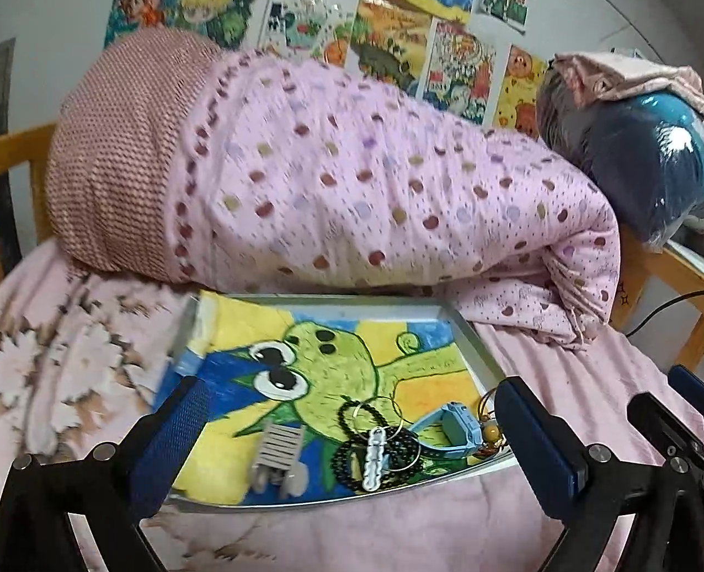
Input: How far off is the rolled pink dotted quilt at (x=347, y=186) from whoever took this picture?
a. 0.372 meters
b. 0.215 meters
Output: a
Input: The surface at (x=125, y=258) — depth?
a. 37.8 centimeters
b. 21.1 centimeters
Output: a
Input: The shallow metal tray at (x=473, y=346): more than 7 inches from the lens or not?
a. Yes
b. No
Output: a
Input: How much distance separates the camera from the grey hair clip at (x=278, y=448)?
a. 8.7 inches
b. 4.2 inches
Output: a
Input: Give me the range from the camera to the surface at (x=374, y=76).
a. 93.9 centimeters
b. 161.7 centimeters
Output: a
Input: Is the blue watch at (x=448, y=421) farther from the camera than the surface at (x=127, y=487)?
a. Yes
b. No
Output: a
